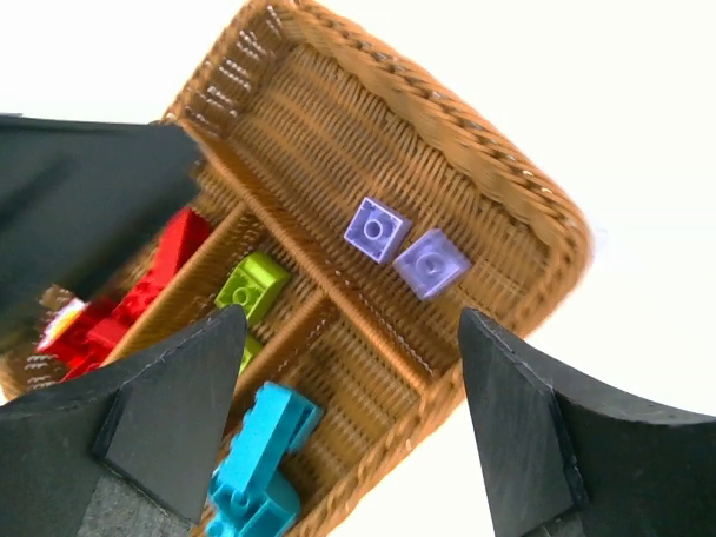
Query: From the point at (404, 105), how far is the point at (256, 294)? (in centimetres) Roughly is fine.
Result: 17 centimeters
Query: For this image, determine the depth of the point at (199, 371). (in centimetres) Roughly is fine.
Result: 11 centimeters
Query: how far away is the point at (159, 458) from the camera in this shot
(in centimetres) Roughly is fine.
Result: 9 centimeters
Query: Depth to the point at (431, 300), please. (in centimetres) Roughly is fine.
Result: 31 centimeters
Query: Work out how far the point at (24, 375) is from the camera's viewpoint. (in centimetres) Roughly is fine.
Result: 40 centimeters
